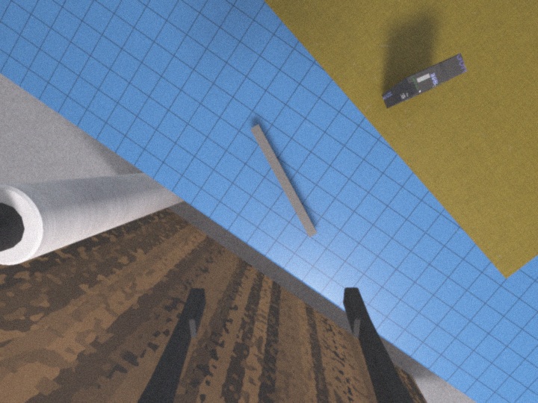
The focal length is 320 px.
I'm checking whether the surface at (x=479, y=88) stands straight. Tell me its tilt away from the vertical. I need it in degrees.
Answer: Approximately 90°
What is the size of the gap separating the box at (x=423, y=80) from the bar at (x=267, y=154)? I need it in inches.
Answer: Approximately 5 inches
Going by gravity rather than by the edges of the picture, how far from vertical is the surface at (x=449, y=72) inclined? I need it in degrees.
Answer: Approximately 90°
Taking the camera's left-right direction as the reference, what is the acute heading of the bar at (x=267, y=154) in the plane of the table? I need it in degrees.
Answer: Approximately 61°
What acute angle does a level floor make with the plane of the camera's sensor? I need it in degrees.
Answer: Approximately 8°
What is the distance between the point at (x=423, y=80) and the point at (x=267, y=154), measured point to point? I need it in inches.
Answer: Approximately 6 inches
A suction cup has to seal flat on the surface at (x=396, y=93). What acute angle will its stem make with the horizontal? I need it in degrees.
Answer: Approximately 0°
